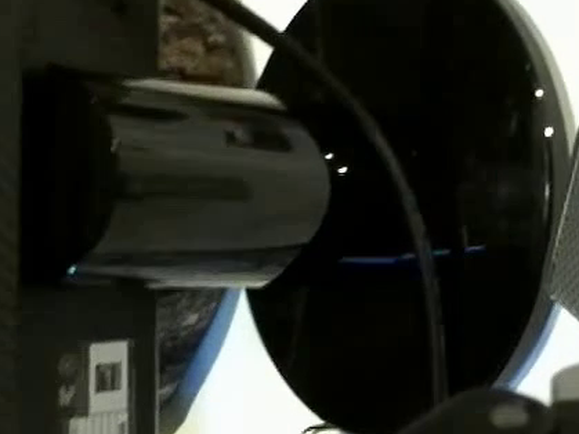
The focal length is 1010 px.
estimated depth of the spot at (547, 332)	382 mm.
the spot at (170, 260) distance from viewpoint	360 mm.
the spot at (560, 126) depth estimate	374 mm.
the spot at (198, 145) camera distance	359 mm.
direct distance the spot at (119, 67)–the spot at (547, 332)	186 mm.
